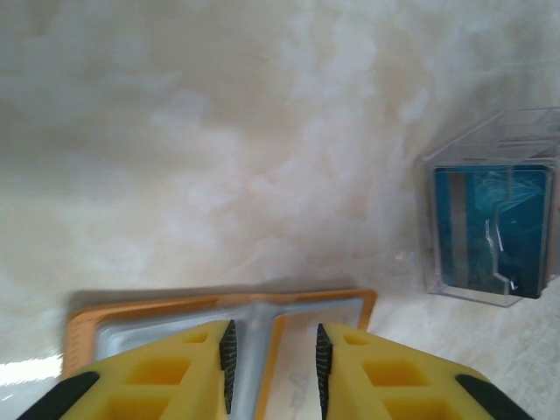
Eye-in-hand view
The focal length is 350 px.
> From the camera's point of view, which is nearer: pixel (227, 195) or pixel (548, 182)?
pixel (227, 195)
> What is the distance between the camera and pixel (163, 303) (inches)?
5.5 in
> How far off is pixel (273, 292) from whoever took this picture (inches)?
6.8 in
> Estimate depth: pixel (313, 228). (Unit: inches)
7.0 in
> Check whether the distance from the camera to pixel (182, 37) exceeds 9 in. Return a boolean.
false
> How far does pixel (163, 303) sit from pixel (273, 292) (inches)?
2.2 in
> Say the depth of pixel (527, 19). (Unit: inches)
9.1 in
